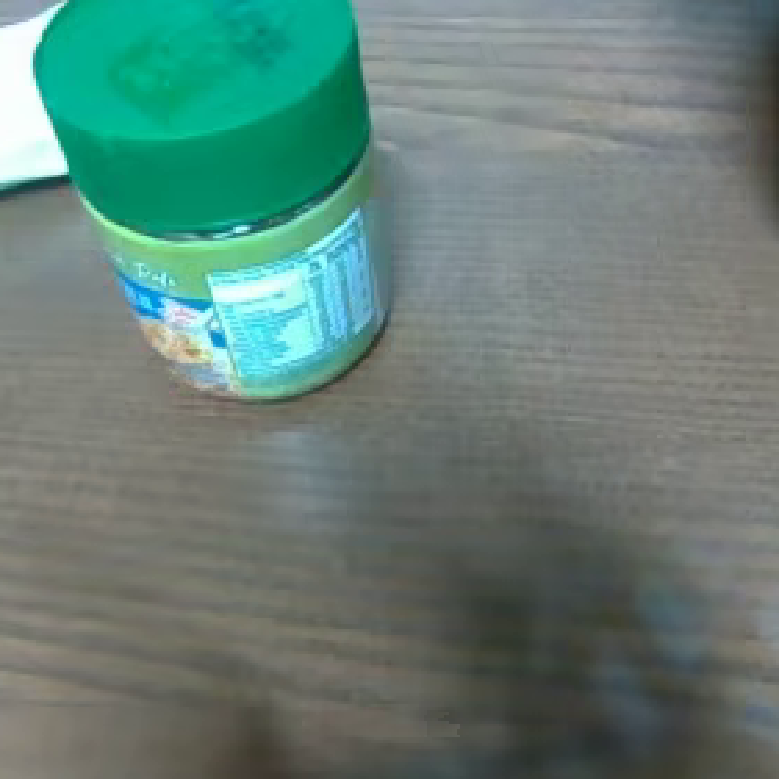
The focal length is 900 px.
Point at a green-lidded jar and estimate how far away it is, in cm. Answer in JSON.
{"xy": [203, 90], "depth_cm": 17.5}
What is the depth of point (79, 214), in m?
0.28
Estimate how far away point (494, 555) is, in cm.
20.9
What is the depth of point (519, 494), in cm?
21.7
